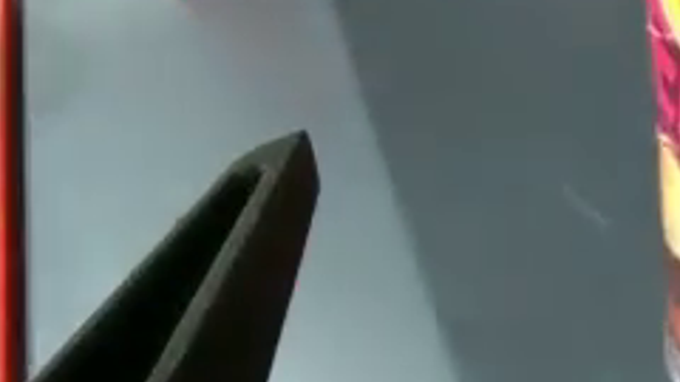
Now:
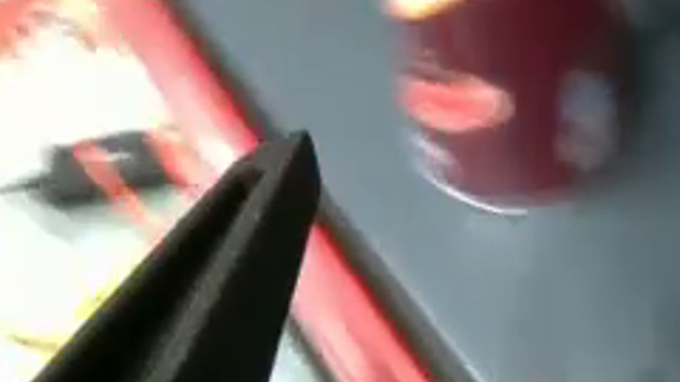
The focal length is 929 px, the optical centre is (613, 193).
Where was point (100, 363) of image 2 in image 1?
on the gripper
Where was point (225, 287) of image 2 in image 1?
on the gripper
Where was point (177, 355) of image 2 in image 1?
on the gripper
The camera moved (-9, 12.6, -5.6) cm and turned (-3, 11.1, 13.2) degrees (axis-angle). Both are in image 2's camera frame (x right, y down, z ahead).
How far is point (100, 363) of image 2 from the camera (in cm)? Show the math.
Match in image 1: it moves with the camera, so can't triangulate
Depth ≈ 8.3 cm
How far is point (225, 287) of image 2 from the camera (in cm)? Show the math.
Match in image 1: it moves with the camera, so can't triangulate
Depth ≈ 9.1 cm
